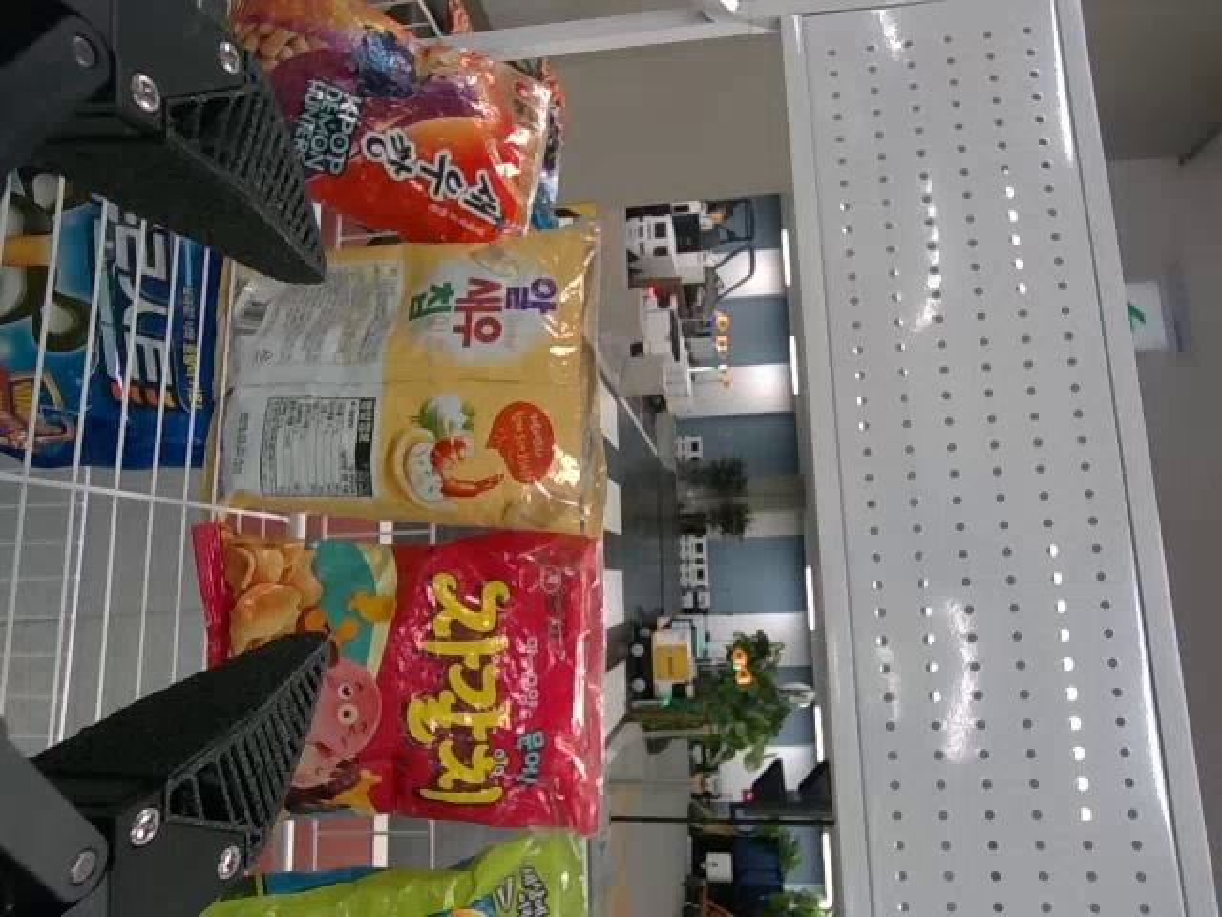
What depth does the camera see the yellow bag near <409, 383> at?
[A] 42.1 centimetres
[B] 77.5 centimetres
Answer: A
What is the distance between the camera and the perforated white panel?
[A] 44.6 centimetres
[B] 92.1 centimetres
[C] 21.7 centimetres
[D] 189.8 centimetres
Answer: A
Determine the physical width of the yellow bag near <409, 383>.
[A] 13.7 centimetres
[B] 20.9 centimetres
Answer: B
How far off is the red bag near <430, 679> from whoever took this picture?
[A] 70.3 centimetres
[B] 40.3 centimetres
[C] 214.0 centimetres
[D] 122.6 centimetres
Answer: B
